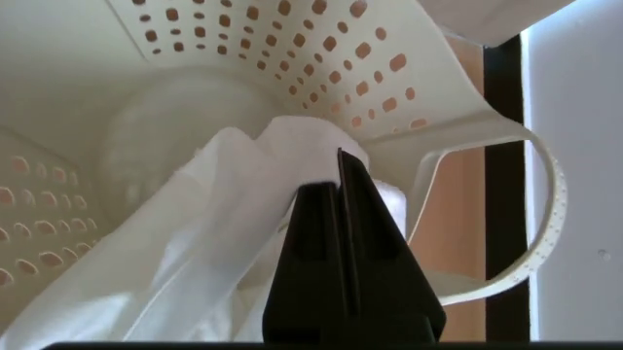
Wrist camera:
**Tell me the distance from the viewpoint to point column 392, row 113. I need it in inches. Leave out the unit.**
14.3

**Depth reading at point column 249, row 91? I need it in inches. Leave out the unit.**
20.7

**Which is at a greater distance from the camera, point column 350, row 43 or point column 98, row 149?**
point column 98, row 149

